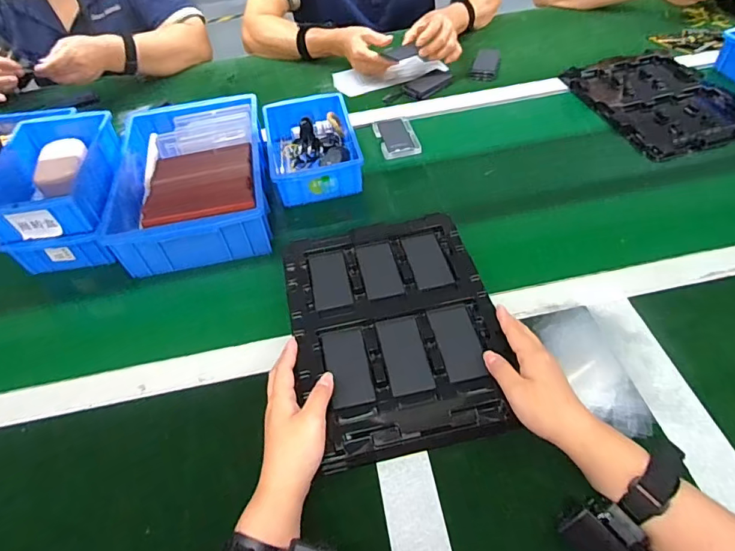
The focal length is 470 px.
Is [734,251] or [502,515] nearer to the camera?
[502,515]

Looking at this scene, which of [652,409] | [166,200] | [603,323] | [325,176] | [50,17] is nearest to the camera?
[652,409]

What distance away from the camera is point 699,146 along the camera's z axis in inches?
28.31

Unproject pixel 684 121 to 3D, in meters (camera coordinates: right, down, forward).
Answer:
(0.516, -0.250, 0.761)

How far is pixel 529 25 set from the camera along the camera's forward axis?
1.027m

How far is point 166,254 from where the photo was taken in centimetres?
61.2

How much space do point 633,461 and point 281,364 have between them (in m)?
0.317

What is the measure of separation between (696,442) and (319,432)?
35.3 cm

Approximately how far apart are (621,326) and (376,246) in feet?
0.966

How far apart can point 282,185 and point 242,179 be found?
0.205ft

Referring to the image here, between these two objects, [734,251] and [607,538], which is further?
[734,251]

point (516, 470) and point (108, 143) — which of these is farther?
point (108, 143)

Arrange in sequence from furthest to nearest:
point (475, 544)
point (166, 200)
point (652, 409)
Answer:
point (166, 200), point (652, 409), point (475, 544)

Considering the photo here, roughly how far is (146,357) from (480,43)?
2.919 ft

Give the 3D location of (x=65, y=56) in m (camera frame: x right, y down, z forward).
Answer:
(-0.536, -0.389, 0.829)

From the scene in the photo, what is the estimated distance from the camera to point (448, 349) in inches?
18.90

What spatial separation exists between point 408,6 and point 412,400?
99.7 cm

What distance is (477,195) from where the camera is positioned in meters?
0.689

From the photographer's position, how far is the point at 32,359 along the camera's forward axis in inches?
29.39

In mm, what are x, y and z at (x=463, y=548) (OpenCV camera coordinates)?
(82, 233, 398)

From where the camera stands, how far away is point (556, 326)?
53.2cm

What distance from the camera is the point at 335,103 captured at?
786 millimetres

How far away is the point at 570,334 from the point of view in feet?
1.719
